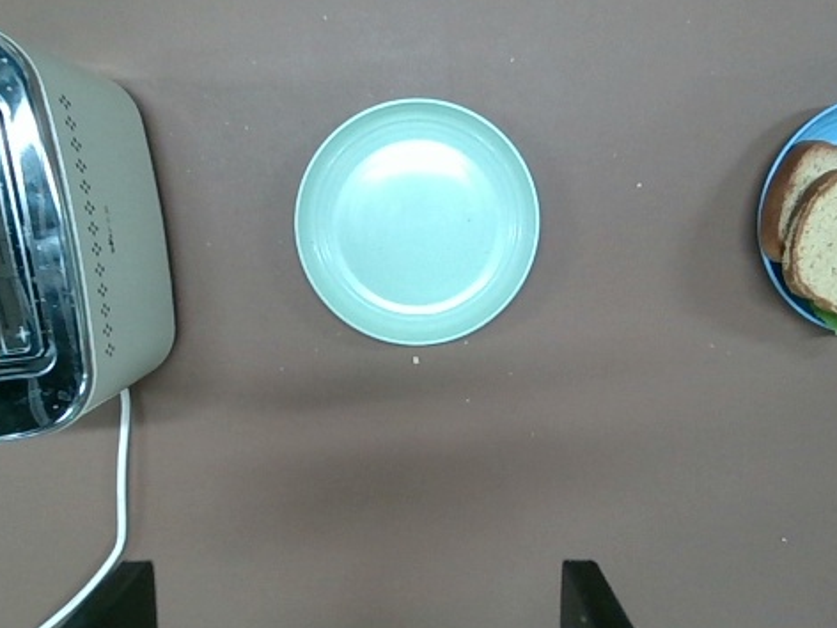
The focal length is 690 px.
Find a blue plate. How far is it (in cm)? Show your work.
Position in the image: (417, 201)
Opposite edges: (416, 100), (416, 345)
Size in pixels = 345 − 100 = 245 px
True size ≈ 19.9 cm
Distance = focal length × true size / size in pixels = 690 × 19.9 / 245 = 56.0 cm
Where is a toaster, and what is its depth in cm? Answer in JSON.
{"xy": [2, 302], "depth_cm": 42.3}
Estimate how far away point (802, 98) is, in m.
0.567
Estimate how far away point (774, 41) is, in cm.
56.0
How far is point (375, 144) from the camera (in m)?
0.560
